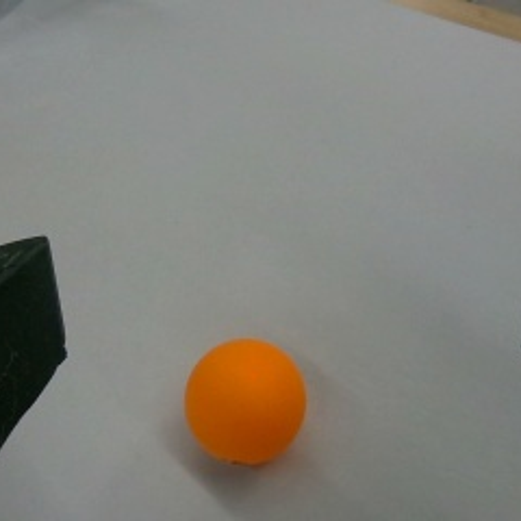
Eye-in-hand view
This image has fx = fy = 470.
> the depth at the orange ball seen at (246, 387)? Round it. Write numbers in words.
six inches
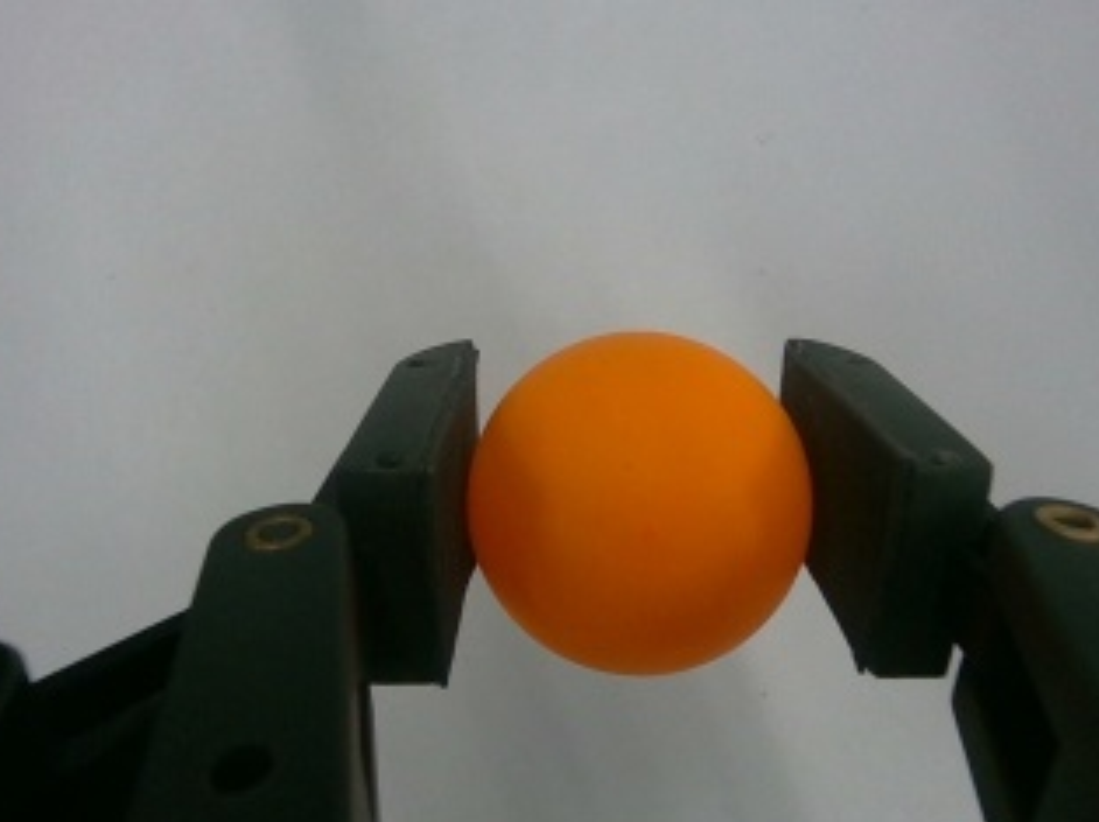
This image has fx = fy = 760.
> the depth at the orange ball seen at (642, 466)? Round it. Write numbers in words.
three inches
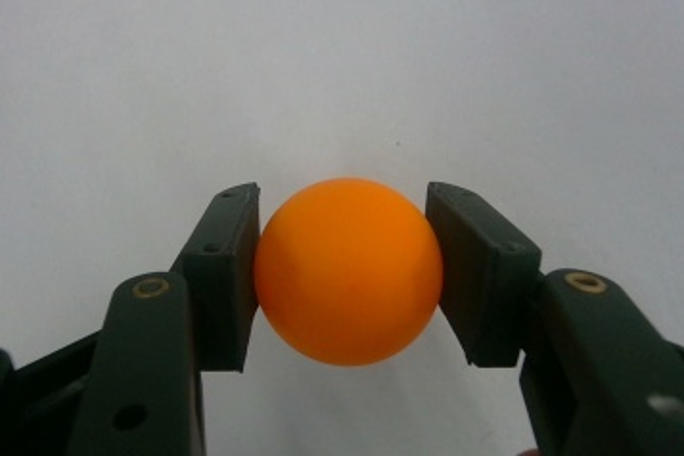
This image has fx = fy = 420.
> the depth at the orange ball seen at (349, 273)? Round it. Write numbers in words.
three inches
